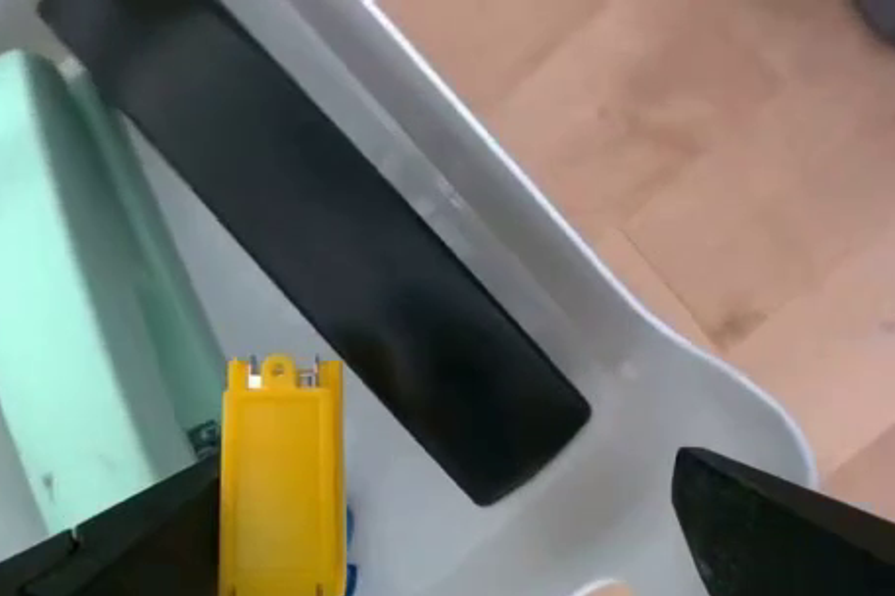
Operator: Relative to the gripper, is the white bin at pixel (590,334) on the left?
Robot: no
Operator: Along the gripper's pointing direction, how far is the fingertip plane from the white bin at pixel (590,334) (m)? Number only.
Robot: 0.073
